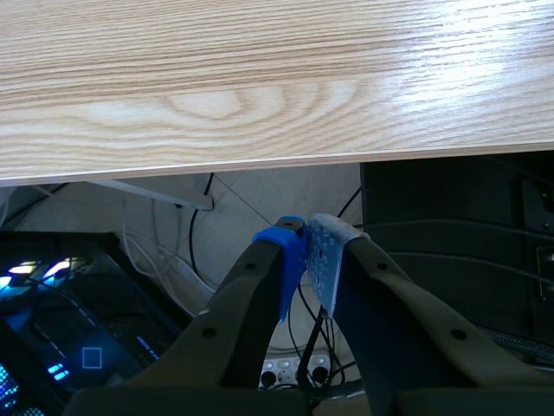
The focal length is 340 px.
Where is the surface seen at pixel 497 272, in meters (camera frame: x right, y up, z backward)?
(0.225, -0.059, -0.347)

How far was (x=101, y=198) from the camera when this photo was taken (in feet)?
3.073

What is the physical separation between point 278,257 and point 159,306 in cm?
78.0

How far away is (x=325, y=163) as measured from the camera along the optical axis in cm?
15.4

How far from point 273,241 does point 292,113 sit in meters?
0.072

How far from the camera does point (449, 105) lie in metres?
0.146

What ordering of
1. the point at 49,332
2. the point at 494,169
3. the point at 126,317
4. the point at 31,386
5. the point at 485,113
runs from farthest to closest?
1. the point at 126,317
2. the point at 49,332
3. the point at 31,386
4. the point at 494,169
5. the point at 485,113

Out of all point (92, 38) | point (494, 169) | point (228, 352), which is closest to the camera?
point (228, 352)

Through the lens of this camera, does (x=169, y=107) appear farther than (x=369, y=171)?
No

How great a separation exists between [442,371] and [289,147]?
11.2 centimetres

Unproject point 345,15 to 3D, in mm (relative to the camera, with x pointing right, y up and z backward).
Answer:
(30, 91, -154)

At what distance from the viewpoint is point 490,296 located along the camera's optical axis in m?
0.347

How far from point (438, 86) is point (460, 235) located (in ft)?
0.825

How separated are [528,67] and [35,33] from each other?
0.768ft

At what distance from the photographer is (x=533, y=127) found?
142 millimetres

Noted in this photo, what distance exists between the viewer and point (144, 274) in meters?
0.811

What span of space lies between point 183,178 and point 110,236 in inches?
9.49

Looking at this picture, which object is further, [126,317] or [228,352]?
[126,317]

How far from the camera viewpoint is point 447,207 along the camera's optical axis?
0.358m

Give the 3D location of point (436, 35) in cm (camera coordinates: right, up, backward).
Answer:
(7.0, 7.9, -14.9)

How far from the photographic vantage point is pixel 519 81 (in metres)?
0.144

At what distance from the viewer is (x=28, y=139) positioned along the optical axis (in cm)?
16.9

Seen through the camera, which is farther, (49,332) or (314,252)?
(49,332)
